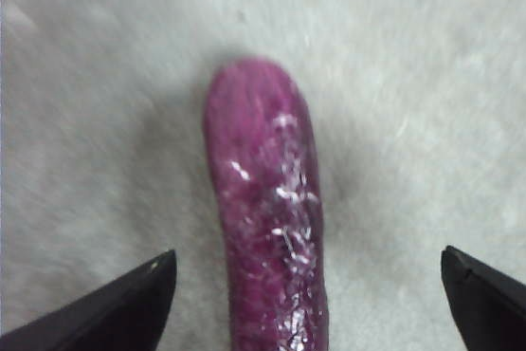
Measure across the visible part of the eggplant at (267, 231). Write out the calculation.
Real size ≈ 3.5 cm
Endpoints: (224, 237), (323, 225)
Size in the image = √((323 - 224)² + (237 - 225)²) = 100 px
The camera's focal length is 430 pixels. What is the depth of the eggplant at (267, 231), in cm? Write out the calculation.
Depth = focal length × real size / size in the image = 430 × 3.5 / 100 = 15.1 cm
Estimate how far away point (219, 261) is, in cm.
17.3
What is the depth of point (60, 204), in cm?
17.1
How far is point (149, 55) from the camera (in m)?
0.18
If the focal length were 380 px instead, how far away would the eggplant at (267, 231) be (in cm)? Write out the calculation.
Depth = focal length × real size / size in the image = 380 × 3.5 / 100 = 13.3 cm
